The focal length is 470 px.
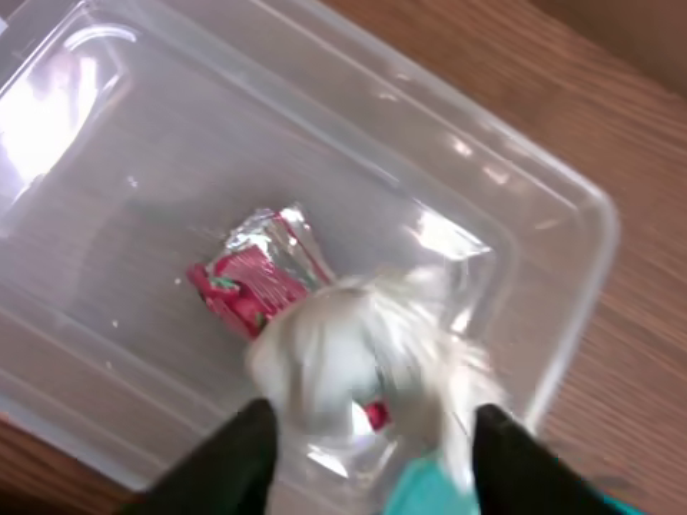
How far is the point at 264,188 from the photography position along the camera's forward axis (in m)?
0.281

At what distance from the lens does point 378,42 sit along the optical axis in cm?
29.7

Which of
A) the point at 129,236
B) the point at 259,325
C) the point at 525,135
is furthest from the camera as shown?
the point at 525,135

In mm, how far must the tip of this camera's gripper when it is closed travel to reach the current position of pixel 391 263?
187

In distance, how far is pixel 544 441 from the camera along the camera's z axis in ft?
0.892

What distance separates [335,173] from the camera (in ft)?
0.934

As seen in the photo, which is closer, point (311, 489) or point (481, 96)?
point (311, 489)

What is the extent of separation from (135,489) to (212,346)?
0.084 meters

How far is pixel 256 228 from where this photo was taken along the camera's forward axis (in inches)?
10.59

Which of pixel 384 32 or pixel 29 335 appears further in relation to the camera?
pixel 384 32

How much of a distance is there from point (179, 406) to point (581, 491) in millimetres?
242

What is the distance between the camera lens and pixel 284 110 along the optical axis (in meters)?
0.289

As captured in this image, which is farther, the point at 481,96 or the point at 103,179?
the point at 481,96

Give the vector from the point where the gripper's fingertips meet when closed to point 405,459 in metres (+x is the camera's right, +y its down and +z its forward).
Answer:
(0.029, 0.080, 0.164)

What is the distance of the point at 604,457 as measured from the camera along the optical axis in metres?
0.273

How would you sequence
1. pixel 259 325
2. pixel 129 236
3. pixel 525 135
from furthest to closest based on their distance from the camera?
pixel 525 135 → pixel 129 236 → pixel 259 325

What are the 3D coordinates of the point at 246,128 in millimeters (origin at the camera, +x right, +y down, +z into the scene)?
(-58, -78, 286)

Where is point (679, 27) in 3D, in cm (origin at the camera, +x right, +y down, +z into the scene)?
(20.8, -14.3, 27.1)

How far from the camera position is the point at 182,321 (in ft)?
0.876

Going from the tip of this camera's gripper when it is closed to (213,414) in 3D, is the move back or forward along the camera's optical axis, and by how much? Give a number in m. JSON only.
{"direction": "forward", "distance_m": 0.166}

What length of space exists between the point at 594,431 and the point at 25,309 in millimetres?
338

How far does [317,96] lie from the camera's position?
289 mm

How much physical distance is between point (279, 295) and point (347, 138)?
0.348 ft

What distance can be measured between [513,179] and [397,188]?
7.7 cm

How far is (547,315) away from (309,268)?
0.494 ft

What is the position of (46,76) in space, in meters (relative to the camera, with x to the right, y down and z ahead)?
(-0.172, -0.105, 0.281)

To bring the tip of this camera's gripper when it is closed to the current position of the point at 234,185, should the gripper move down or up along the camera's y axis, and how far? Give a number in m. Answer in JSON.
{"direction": "up", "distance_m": 0.077}
